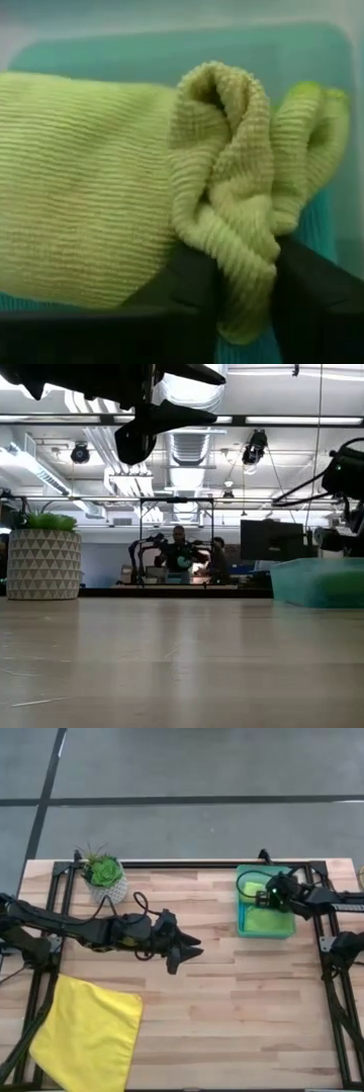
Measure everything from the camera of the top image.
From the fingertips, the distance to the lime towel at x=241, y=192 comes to 2.6 centimeters.
